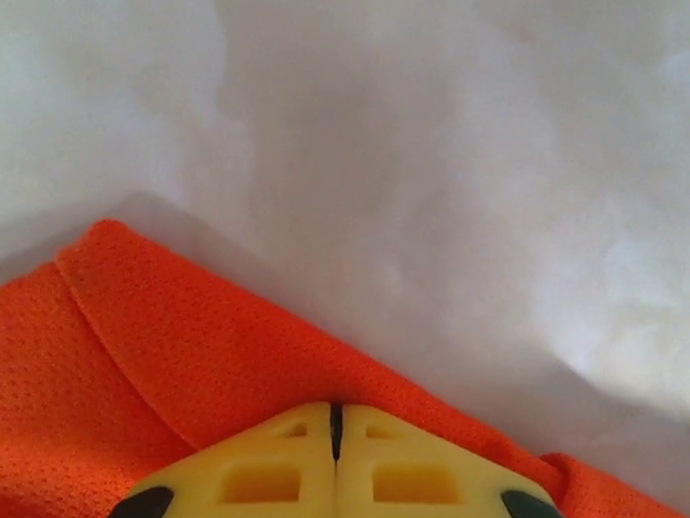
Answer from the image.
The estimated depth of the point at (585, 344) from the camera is 0.102 meters.
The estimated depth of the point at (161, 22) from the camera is 0.069 meters.
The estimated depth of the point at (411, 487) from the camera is 0.074 meters.
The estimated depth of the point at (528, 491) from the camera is 0.065 meters.
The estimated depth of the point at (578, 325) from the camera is 0.101 meters.
